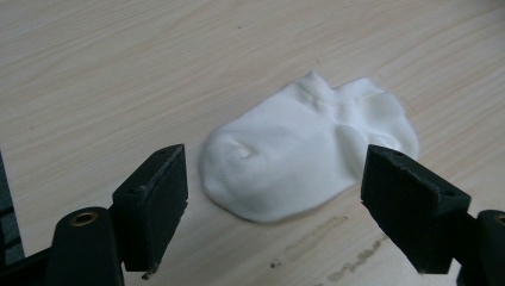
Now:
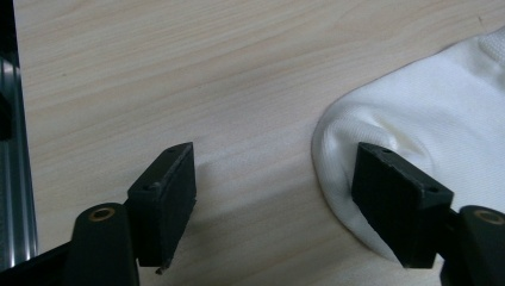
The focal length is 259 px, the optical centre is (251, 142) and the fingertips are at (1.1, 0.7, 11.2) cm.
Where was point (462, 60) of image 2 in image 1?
[294, 94]
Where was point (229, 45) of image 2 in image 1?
[152, 94]
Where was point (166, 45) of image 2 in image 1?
[106, 99]
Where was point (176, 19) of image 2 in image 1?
[113, 80]
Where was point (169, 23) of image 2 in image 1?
[108, 83]
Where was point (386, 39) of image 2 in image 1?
[259, 79]
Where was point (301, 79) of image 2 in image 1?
[202, 112]
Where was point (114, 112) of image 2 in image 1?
[72, 149]
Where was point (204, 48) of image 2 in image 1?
[134, 98]
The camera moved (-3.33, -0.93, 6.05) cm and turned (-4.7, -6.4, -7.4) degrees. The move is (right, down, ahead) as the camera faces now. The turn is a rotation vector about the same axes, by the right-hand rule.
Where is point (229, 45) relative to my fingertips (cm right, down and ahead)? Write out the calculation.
In image 1: (152, 94)
Lens distortion: small
Corrected for the turn = (152, 94) rotated by (4.7, 6.4, 7.4) degrees = (190, 63)
Disparity in x = 190 - 229 = -39 px
Pixels from centre = 190 - 251 = -61 px
Depth = (focal length · move right - pixels from centre · move ahead) / disparity = (259 · (-3.33) - (-61) · 6.05) / (-39) = (-862.47 - (-369.05)) / (-39) = -493.42 / (-39) = 12.7 cm
Right of the camera = (x - centre x) · depth / focal length = (229 - 251) · 12.7 / 259 = -1.1 cm
Down from the camera = (y - centre y) · depth / focal length = (45 - 142) · 12.7 / 259 = -4.8 cm
From the fingertips = (right, down, depth) - fingertips = (-1.1, -4.8, 12.7) - (1.1, 0.7, 11.2) = (-2.2, -5.5, 1.5) cm
Would the fingertips close on that exact spot? no
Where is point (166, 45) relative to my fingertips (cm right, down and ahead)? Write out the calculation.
In image 1: (106, 99)
Lens distortion: small
Corrected for the turn = (106, 99) rotated by (4.7, 6.4, 7.4) degrees = (147, 64)
Disparity in x = 147 - 166 = -19 px
Pixels from centre = 147 - 251 = -104 px
Depth = (focal length · move right - pixels from centre · move ahead) / disparity = (259 · (-3.33) - (-104) · 6.05) / (-19) = (-862.47 - (-629.2)) / (-19) = -233.27 / (-19) = 12.3 cm
Right of the camera = (x - centre x) · depth / focal length = (166 - 251) · 12.3 / 259 = -4.0 cm
Down from the camera = (y - centre y) · depth / focal length = (45 - 142) · 12.3 / 259 = -4.6 cm
From the fingertips = (right, down, depth) - fingertips = (-4.0, -4.6, 12.3) - (1.1, 0.7, 11.2) = (-5.1, -5.3, 1.1) cm
Would the fingertips close on that exact spot? no
